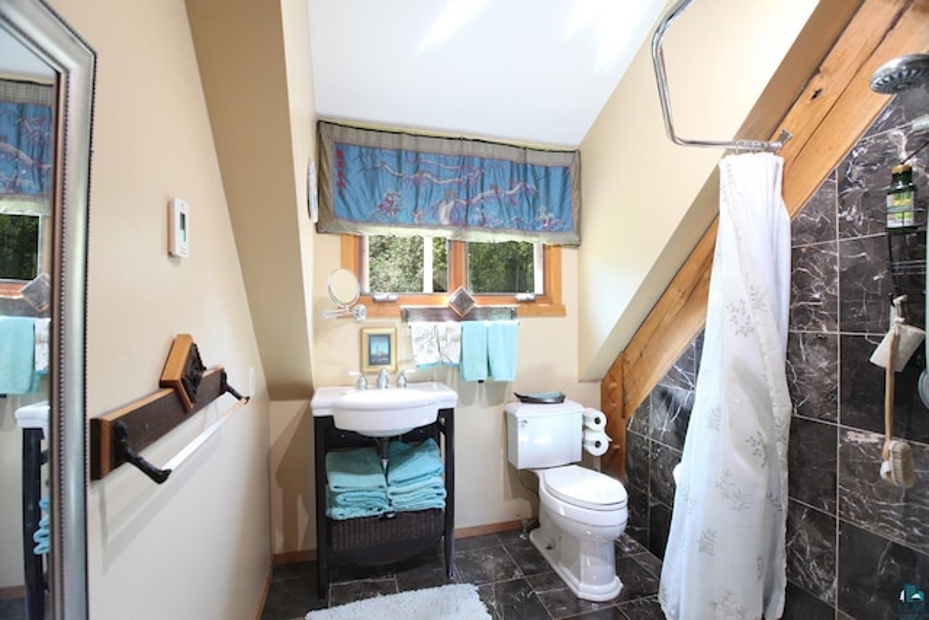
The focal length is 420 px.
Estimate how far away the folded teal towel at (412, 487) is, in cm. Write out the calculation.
Endpoints: (387, 487), (444, 483)
Real size: about 27.5 cm
Size in pixels = sqrt((444 - 387)^2 + (487 - 483)^2) = 57 px
Distance = focal length * real size / size in pixels = 420 * 27.5 / 57 = 202.6 cm
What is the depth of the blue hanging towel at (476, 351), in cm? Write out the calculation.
Endpoints: (474, 321), (474, 381)
Real size: about 33.6 cm
Size in pixels = 381 - 321 = 60 px
Distance = focal length * real size / size in pixels = 420 * 33.6 / 60 = 235.2 cm
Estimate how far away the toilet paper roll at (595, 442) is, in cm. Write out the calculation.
Endpoints: (582, 441), (611, 441)
Real size: about 16.9 cm
Size in pixels = 611 - 582 = 29 px
Distance = focal length * real size / size in pixels = 420 * 16.9 / 29 = 244.8 cm
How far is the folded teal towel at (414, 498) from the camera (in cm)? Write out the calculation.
Endpoints: (390, 502), (445, 496)
Real size: about 27.2 cm
Size in pixels = sqrt((445 - 390)^2 + (502 - 496)^2) = 55 px
Distance = focal length * real size / size in pixels = 420 * 27.2 / 55 = 207.7 cm
